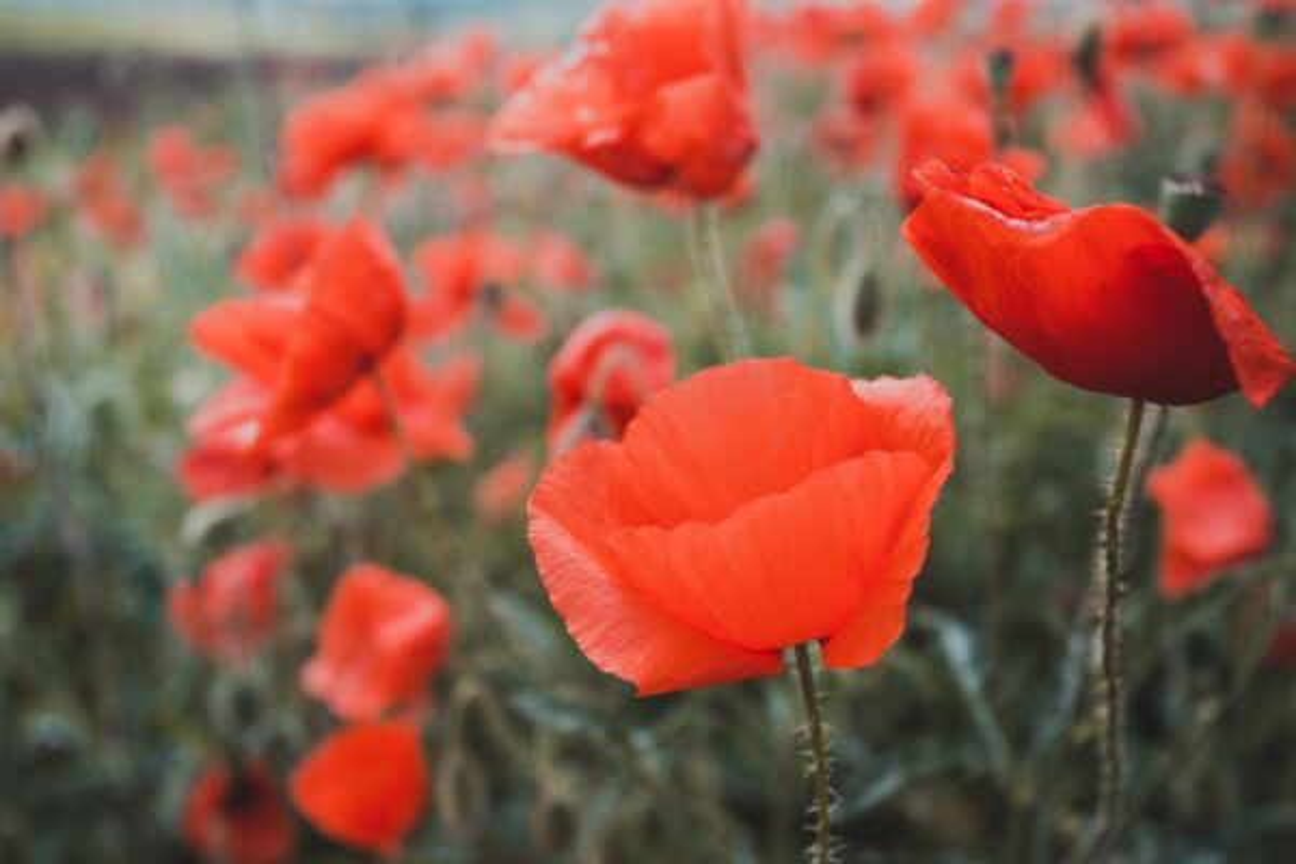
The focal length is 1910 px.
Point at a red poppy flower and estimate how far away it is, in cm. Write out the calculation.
Pixel: (746, 523)
Endpoints: (551, 597), (953, 446)
Size in the image = sqrt((953 - 551)^2 + (597 - 446)^2) = 429 px
Actual size ≈ 7.2 cm
Depth = focal length * actual size / size in the image = 1910 * 7.2 / 429 = 32.1 cm
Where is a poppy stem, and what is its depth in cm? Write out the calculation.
Pixel: (1115, 642)
Endpoints: (1102, 849), (1132, 400)
Size in the image = sqrt((1132 - 1102)^2 + (849 - 400)^2) = 450 px
Actual size ≈ 8.1 cm
Depth = focal length * actual size / size in the image = 1910 * 8.1 / 450 = 34.4 cm
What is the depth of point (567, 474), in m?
0.33
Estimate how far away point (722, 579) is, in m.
0.31
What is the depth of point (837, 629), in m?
0.33
